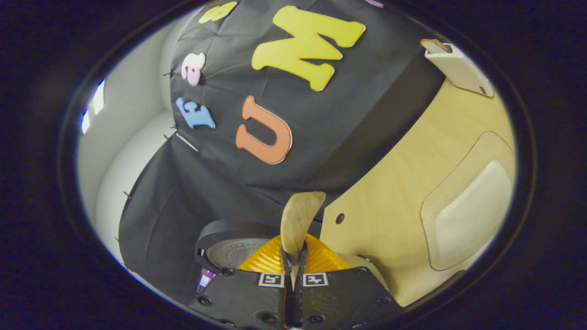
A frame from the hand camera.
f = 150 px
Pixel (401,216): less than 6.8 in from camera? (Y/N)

N

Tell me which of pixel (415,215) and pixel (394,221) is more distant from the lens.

The farther one is pixel (394,221).

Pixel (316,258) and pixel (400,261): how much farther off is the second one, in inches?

It's 5.2 in deeper.

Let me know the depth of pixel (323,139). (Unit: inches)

Somewhere near 21.3 in.

